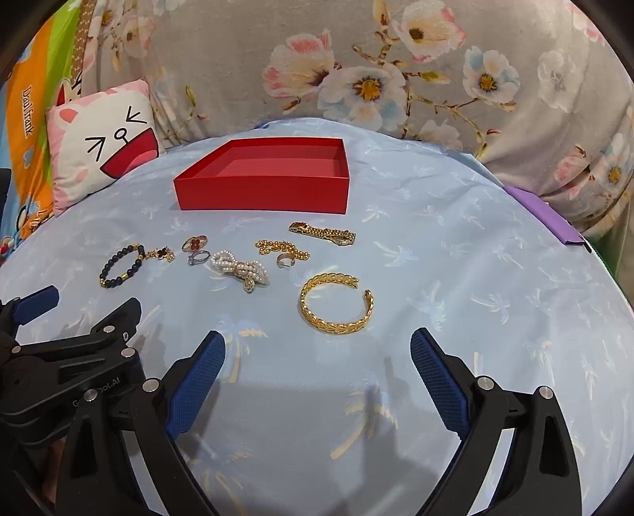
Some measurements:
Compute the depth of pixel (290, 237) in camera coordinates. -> Somewhere near 0.267 m.
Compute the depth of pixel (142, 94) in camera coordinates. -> Somewhere near 0.449 m.
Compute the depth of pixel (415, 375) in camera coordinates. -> Somewhere near 0.145 m.
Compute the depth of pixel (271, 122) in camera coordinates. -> Somewhere near 0.562 m.
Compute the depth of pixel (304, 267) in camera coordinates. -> Somewhere near 0.228 m.
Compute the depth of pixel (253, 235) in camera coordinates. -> Somewhere near 0.266 m.
